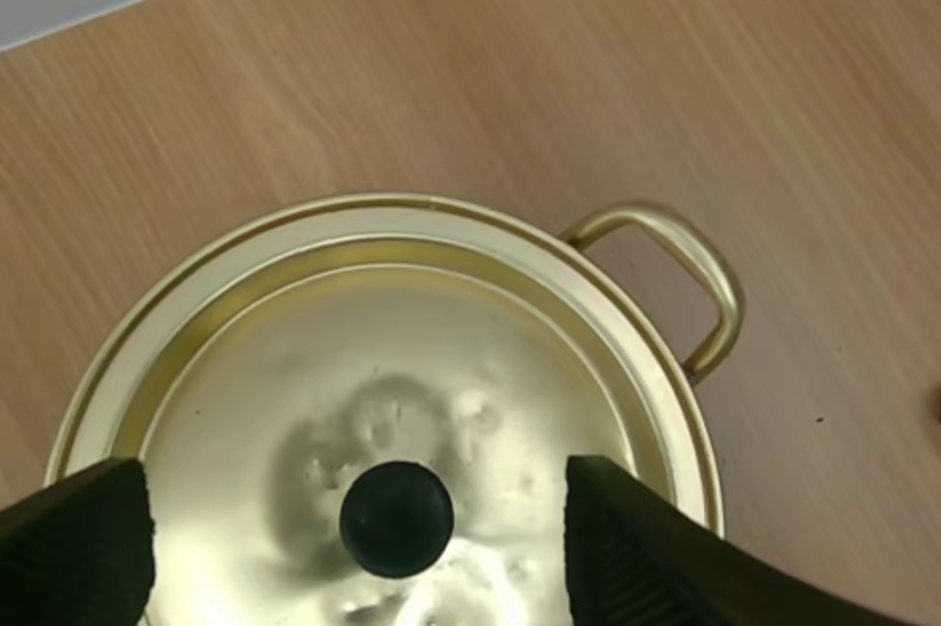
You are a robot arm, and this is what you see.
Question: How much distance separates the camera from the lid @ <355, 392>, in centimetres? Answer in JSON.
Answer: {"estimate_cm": 19.2}

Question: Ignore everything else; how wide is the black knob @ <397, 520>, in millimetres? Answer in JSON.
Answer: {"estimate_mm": 25}

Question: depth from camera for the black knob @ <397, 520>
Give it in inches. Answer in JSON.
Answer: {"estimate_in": 6.3}

